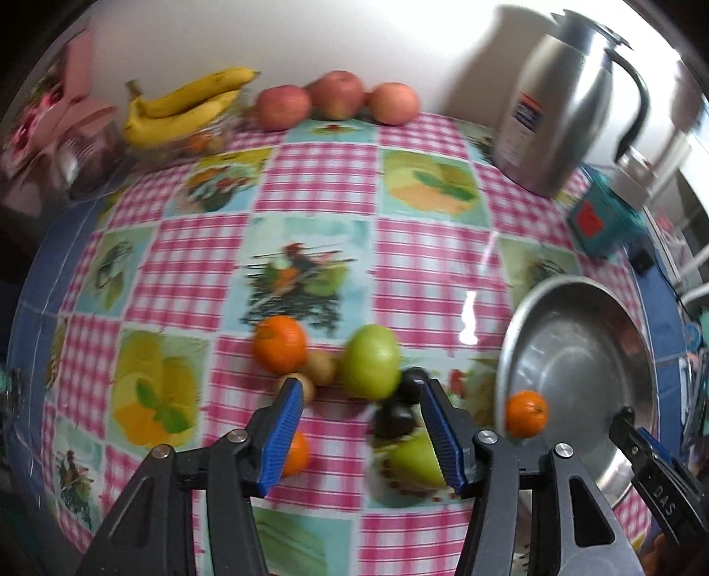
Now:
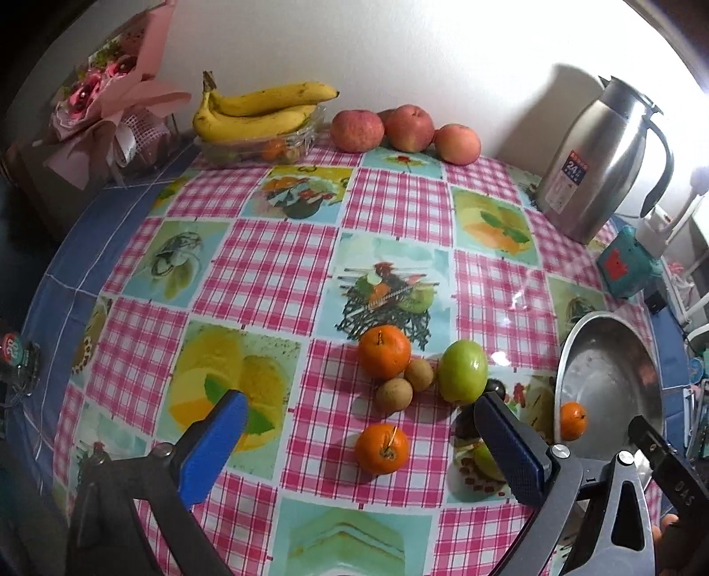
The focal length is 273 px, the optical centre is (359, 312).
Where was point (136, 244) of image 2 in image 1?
[84, 260]
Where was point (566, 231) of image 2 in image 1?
[527, 185]
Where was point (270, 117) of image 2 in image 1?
[192, 111]
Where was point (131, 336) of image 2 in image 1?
[83, 349]
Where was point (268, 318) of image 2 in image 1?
[182, 318]
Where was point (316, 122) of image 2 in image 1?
[238, 108]
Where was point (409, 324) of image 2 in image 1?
[315, 309]
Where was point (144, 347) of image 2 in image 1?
[92, 358]
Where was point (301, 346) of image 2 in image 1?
[210, 343]
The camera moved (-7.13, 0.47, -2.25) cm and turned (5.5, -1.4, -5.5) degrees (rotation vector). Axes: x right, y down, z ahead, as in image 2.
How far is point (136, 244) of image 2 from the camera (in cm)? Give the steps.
Match in image 1: (84, 260)
Lens distortion: too large to triangulate
Estimated depth: about 26.3 cm
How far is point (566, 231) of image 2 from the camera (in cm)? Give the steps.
Match in image 1: (527, 185)
Lens distortion: too large to triangulate
Estimated depth: about 30.6 cm
